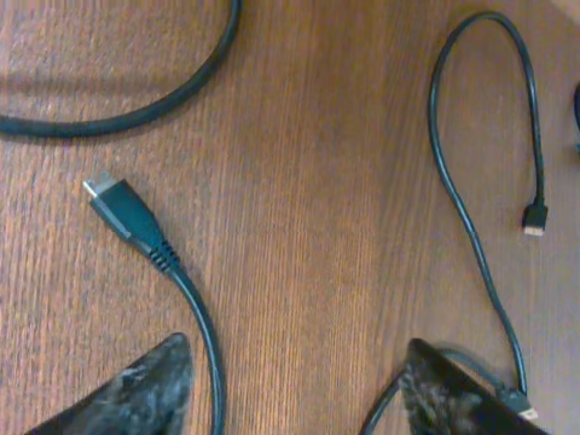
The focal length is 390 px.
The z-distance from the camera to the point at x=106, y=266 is 154 mm.
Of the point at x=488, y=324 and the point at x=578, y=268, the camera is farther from the point at x=578, y=268.
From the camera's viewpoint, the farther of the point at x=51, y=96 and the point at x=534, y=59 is the point at x=534, y=59.
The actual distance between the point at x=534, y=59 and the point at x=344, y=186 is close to 256 mm.
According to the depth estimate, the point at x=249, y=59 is 192 mm from the camera.
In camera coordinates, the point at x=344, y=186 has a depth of 217 mm.
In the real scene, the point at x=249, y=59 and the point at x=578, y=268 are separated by 356 mm, point to point.
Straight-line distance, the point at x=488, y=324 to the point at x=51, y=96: 293 mm.
